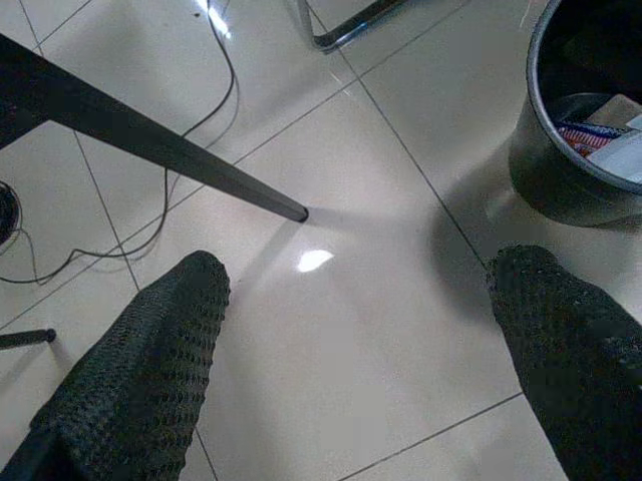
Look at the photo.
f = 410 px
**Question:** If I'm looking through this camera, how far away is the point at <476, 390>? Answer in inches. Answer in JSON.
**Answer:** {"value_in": 24.6}

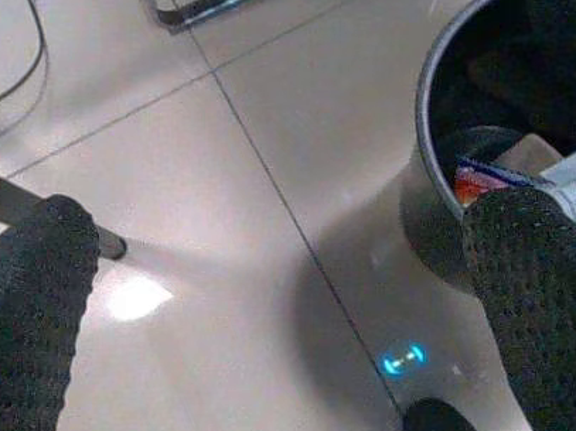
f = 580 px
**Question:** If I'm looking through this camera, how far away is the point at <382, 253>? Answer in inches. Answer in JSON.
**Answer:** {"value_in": 27.4}

